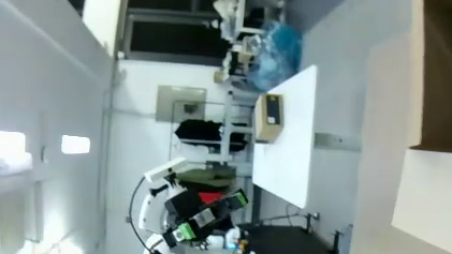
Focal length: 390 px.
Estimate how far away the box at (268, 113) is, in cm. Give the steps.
Real size ≈ 23.4 cm
Edges: (268, 94), (268, 142)
Size in pixels = 142 − 94 = 48 px
Distance from the camera = focal length × real size ÷ size in pixels = 390 × 23.4 ÷ 48 = 190.1 cm
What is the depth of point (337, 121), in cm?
295.3
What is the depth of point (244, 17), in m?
3.932
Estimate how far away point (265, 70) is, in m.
3.600
